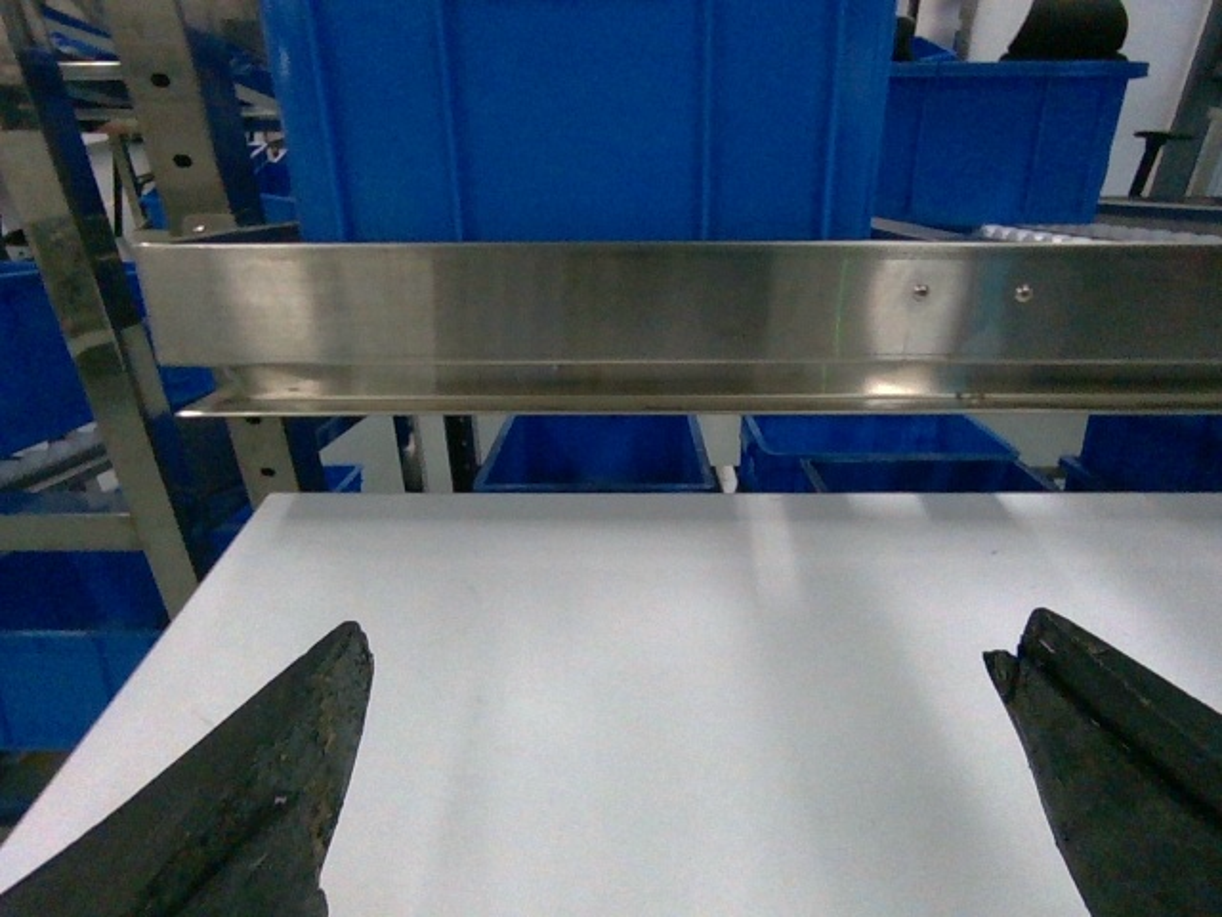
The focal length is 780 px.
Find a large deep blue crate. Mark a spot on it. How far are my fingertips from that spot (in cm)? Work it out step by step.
Where the fingertips would meet: at (697, 652), depth ~ 10.0 cm
Large deep blue crate: at (571, 115), depth ~ 40.7 cm
Forward = object depth - fingertip depth = 40.7 - 10.0 = 30.7 cm
Right of the fingertips ~ -3.9 cm
Down from the fingertips ~ -21.4 cm
Distance = sqrt(forward**2 + right**2 + down**2) = sqrt(30.7**2 + (-3.9)**2 + (-21.4)**2) = 37.6 cm
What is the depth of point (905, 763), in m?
0.345
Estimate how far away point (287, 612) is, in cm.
44.1
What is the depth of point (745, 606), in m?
0.441
